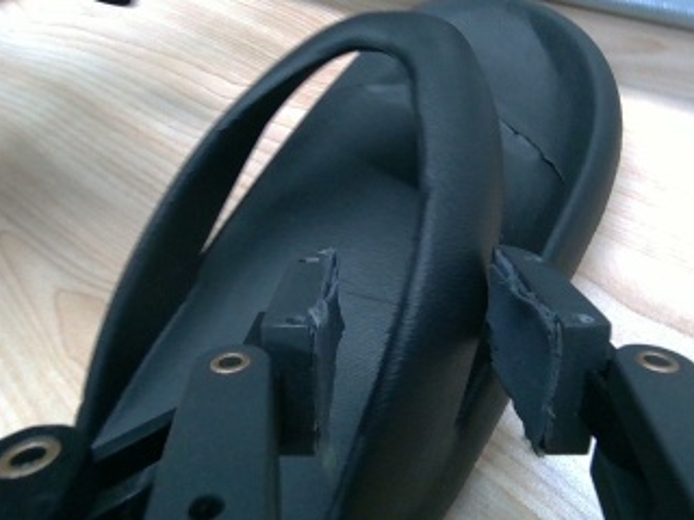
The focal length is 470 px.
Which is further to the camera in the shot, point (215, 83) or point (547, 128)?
point (215, 83)

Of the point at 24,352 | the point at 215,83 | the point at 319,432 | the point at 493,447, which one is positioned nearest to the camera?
the point at 319,432

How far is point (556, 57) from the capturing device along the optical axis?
17.1 cm

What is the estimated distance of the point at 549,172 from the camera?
0.151m

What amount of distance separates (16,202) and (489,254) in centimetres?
24.4

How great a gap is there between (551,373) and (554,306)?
0.034 feet

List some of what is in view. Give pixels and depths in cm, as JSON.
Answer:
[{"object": "strap", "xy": [450, 217], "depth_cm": 8.9}]

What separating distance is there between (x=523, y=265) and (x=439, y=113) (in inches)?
1.45

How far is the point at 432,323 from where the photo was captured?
83 millimetres

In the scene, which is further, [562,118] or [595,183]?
[562,118]

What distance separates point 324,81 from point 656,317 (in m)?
0.172

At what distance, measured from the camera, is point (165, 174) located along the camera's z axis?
22.3 cm

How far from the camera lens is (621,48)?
0.187m

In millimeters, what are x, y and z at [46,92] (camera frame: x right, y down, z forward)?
(-177, -100, 289)

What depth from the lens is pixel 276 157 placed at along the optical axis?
19.8cm

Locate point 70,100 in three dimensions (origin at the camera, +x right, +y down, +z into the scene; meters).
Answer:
(-0.157, -0.091, 0.277)

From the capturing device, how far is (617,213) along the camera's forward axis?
0.153 meters

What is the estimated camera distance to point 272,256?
0.563ft
